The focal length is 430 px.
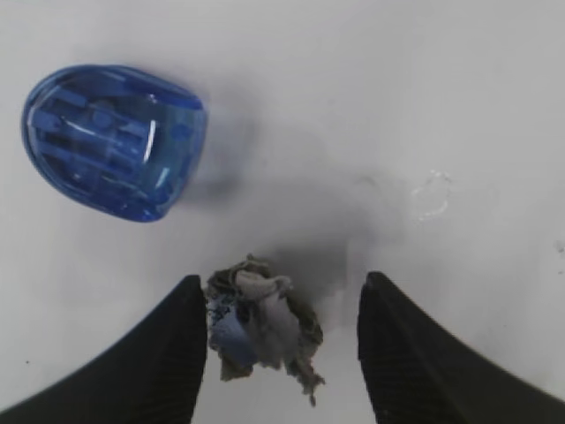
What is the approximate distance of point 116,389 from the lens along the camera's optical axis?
0.224 ft

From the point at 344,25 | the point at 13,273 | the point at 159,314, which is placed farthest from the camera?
the point at 13,273

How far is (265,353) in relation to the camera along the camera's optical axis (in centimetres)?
11.2

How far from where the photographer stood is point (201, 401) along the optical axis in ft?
0.49

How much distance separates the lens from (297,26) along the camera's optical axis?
0.12 m

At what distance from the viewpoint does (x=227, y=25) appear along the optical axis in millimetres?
117

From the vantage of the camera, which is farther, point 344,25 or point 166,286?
point 166,286

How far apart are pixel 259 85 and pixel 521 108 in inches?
2.89

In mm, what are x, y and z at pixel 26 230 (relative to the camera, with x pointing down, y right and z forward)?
(11, -79, 134)

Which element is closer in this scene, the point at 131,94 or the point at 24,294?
the point at 131,94

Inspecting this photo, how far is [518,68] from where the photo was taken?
0.12m

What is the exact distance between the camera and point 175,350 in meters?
0.09

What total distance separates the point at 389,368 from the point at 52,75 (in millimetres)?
103

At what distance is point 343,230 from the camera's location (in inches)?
5.24

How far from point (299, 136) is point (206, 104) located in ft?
0.09

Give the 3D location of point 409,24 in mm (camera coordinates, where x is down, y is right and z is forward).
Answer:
(-46, 33, 117)

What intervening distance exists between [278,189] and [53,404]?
8.0 centimetres

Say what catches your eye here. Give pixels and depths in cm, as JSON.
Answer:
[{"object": "blue pencil sharpener", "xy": [113, 141], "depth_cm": 11.1}]
